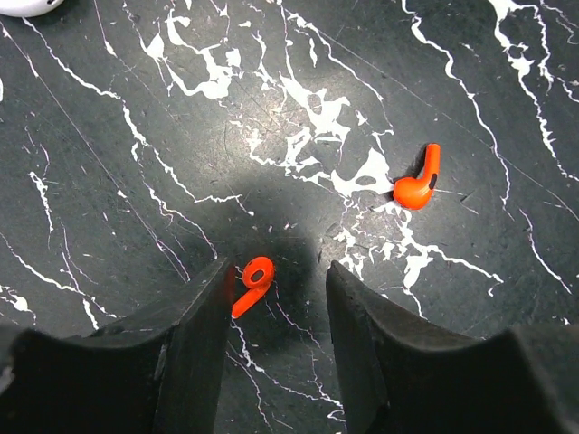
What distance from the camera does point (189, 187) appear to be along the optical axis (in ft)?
0.531

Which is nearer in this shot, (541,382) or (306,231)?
(541,382)

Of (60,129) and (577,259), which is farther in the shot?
(577,259)

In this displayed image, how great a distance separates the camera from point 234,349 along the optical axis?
17.2cm

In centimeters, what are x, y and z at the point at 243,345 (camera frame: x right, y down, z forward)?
(-1.9, 6.1, 17.2)

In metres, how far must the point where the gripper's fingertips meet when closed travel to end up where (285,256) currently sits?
0.020

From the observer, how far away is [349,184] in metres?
0.168

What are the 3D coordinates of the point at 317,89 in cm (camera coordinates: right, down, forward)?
(1.6, -6.0, 16.2)

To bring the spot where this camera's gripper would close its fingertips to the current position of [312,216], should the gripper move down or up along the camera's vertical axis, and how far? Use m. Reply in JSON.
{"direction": "up", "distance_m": 0.020}

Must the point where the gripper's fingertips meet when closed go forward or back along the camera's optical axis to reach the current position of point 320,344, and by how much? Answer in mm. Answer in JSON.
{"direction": "forward", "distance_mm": 26}

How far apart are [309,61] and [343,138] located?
38 millimetres

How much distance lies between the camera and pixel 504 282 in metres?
0.180

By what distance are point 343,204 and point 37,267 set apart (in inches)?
5.66

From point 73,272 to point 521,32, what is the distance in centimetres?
23.9

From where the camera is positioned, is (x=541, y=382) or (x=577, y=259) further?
(x=577, y=259)

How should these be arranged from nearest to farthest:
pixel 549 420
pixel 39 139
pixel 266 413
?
pixel 549 420 → pixel 39 139 → pixel 266 413

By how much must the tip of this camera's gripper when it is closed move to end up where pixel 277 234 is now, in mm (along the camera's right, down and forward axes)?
(-1, -12, 18)

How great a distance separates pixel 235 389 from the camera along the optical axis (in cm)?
17.4

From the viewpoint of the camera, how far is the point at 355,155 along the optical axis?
16.7 centimetres

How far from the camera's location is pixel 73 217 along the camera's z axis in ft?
0.522

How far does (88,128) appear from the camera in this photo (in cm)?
15.6

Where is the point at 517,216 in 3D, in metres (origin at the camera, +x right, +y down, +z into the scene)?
(0.118, -0.001, 0.177)

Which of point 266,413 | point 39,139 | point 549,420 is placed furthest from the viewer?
point 266,413

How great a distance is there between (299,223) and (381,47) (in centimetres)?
9.0

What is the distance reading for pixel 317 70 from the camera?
0.161m
